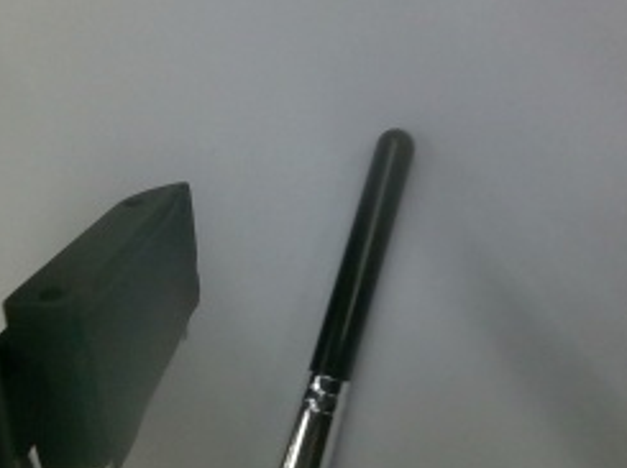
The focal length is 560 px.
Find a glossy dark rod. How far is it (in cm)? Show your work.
Position in the image: (369, 234)
Edges: (329, 374), (399, 130)
Size in the image = sqrt((399 - 329)^2 + (374 - 130)^2) = 254 px
True size ≈ 7.3 cm
Distance from the camera = focal length * true size / size in the image = 560 * 7.3 / 254 = 16.1 cm
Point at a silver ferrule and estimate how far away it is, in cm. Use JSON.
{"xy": [305, 459], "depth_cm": 14.9}
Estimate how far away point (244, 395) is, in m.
0.161
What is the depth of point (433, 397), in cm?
15.5
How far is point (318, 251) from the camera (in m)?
0.170
